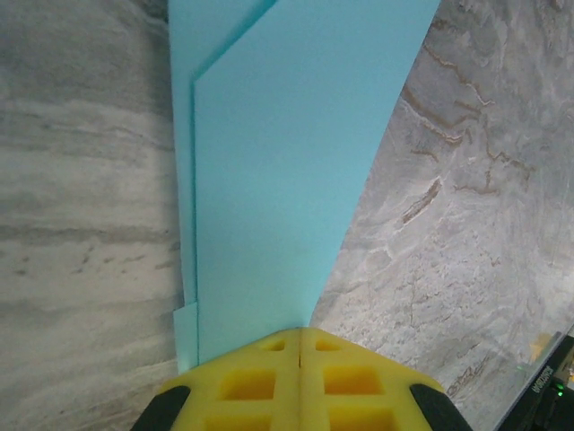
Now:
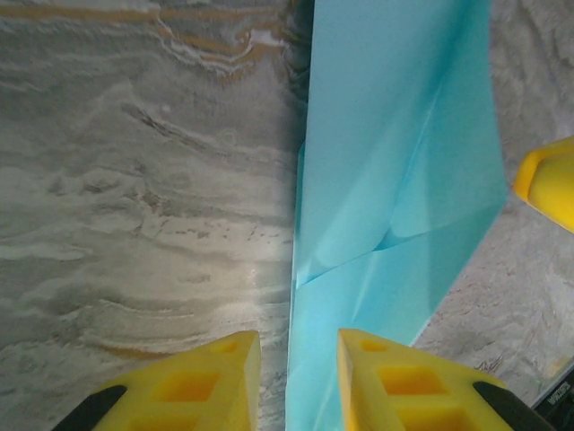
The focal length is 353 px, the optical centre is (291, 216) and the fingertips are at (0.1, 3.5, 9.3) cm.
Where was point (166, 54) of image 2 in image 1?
out of view
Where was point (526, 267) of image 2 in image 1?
[511, 253]
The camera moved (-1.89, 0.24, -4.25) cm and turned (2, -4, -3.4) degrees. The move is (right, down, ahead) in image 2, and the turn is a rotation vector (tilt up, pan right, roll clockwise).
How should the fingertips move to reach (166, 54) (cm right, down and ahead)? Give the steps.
In image 1: out of view, so can't triangulate
Depth by eye ≈ 7.8 cm
Right of the camera = (x − centre x) × depth ÷ focal length = (166 − 291) × 7.8 ÷ 353 = -2.8 cm
Down from the camera = (y − centre y) × depth ÷ focal length = (54 − 216) × 7.8 ÷ 353 = -3.6 cm
From the fingertips = (right, down, depth) − fingertips = (-2.8, -3.6, 7.8) − (0.1, 3.5, 9.3) = (-2.9, -7.1, -1.5) cm
Would the fingertips close on that exact spot? no
